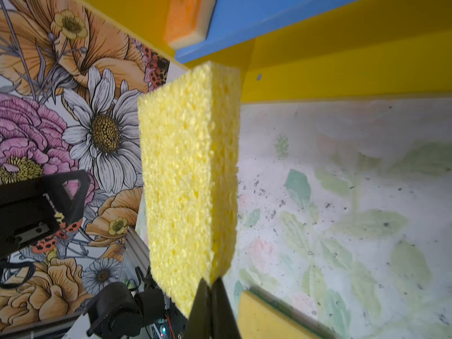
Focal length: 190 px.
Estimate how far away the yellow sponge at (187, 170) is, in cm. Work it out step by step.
Actual size: about 11.6 cm
Edge pixels: (183, 313), (190, 71)
Size in the image = sqrt((190 - 183)^2 + (313 - 71)^2) = 242 px
Distance = focal length * actual size / size in the image = 190 * 11.6 / 242 = 9.1 cm
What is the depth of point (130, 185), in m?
0.648
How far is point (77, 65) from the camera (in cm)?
49.7
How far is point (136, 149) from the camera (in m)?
0.634
